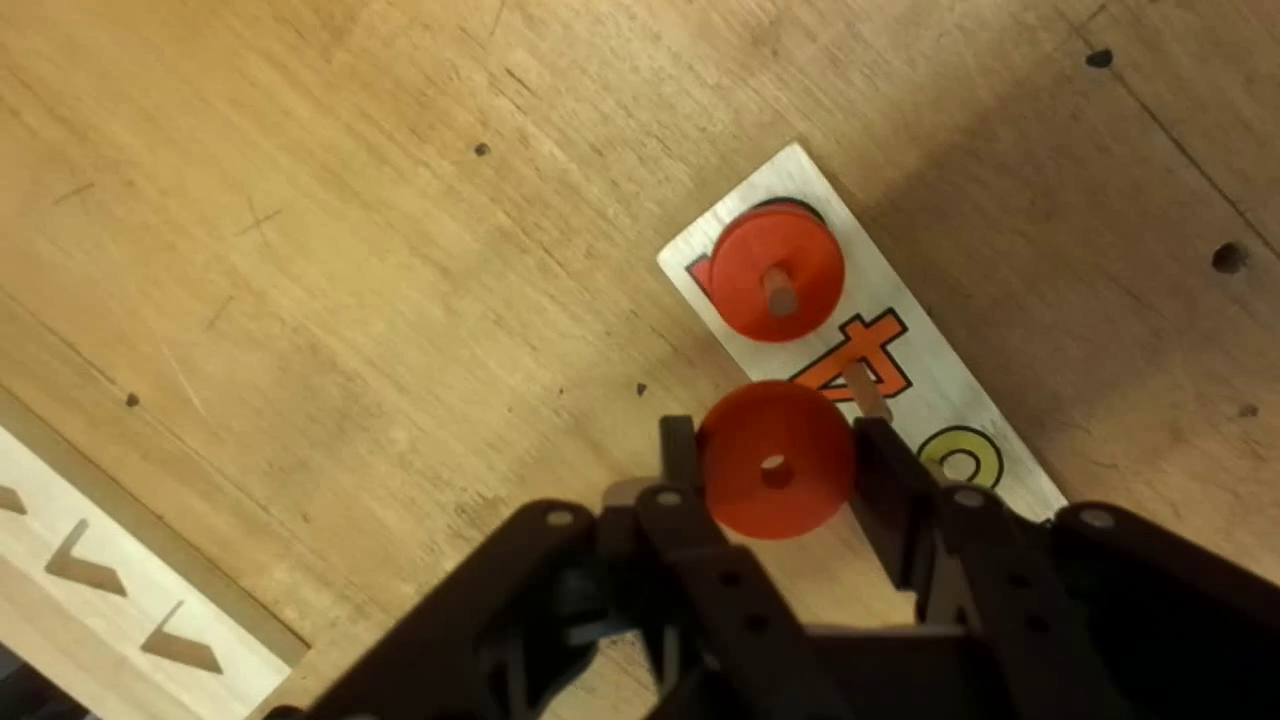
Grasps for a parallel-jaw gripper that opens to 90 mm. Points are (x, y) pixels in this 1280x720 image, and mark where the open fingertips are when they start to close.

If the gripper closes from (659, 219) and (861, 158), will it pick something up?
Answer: No

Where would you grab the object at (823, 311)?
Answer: [[676, 292], [876, 249]]

